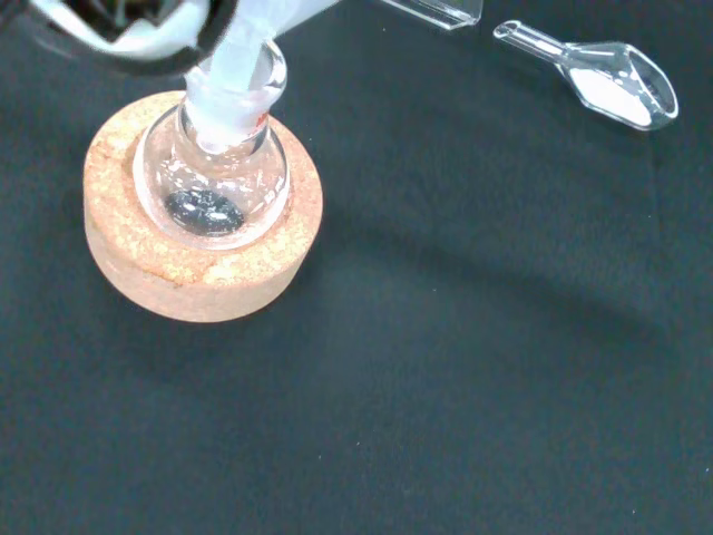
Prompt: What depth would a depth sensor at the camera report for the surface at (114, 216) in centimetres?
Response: 21.2 centimetres

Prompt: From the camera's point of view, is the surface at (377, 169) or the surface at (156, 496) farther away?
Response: The surface at (377, 169)

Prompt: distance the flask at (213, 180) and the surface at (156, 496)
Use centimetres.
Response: 9.9 centimetres

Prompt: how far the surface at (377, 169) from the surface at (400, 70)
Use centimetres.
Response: 6.2 centimetres

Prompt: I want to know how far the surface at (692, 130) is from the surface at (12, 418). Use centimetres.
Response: 36.3 centimetres

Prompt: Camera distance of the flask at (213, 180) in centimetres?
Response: 21.4 centimetres

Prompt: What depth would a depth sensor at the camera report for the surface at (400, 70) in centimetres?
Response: 32.7 centimetres

